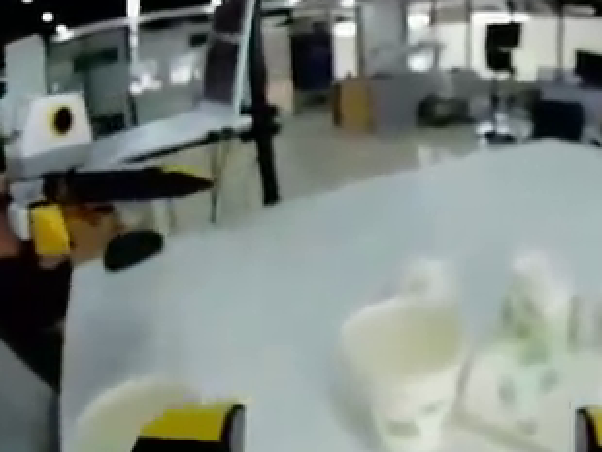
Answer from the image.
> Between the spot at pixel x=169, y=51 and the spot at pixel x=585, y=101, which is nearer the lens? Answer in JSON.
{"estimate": "spot at pixel x=585, y=101"}
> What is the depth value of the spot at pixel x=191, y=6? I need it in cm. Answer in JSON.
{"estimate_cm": 548}
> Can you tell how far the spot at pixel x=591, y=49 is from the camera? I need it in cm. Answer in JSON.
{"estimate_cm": 418}
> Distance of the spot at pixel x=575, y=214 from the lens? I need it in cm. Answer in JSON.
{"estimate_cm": 51}
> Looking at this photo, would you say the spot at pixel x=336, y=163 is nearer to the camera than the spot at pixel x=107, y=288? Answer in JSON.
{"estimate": false}
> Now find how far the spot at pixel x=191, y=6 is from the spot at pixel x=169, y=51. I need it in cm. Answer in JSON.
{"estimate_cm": 74}
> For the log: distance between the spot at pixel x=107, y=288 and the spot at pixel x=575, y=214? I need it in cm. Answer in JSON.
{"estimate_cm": 67}
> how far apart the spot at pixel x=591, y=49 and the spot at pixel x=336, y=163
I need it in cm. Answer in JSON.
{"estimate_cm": 388}
